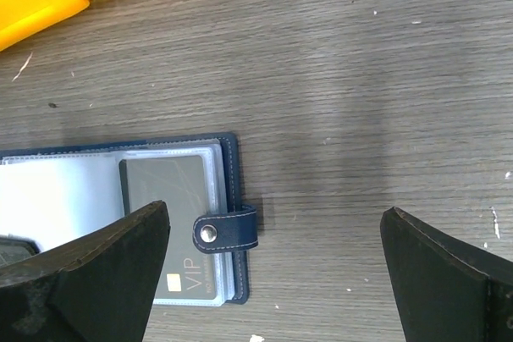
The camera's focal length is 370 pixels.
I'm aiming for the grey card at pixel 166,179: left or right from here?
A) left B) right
A
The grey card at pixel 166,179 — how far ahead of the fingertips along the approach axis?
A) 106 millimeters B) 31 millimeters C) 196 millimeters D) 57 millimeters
D
